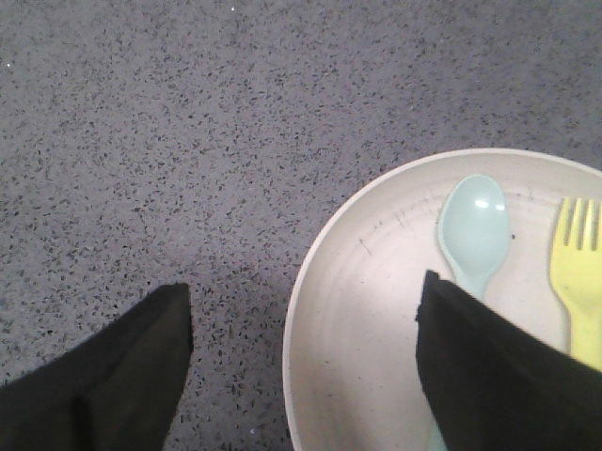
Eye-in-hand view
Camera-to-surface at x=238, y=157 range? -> 26.2 centimetres
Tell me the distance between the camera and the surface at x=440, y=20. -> 31.0 centimetres
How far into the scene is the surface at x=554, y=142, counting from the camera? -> 26.3 centimetres
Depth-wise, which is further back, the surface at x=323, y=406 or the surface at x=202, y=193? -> The surface at x=202, y=193
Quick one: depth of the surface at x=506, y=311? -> 21.5 centimetres
